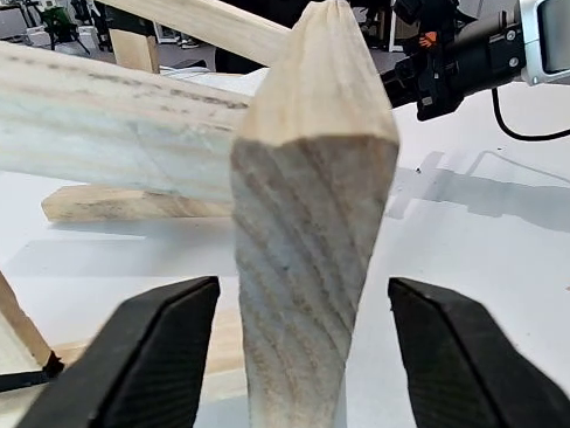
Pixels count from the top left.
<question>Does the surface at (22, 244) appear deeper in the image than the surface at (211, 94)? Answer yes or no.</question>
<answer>Yes.</answer>
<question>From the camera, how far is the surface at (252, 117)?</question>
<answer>70 mm.</answer>
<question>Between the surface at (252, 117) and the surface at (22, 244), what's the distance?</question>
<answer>309 mm.</answer>
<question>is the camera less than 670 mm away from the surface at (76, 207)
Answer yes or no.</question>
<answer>Yes.</answer>
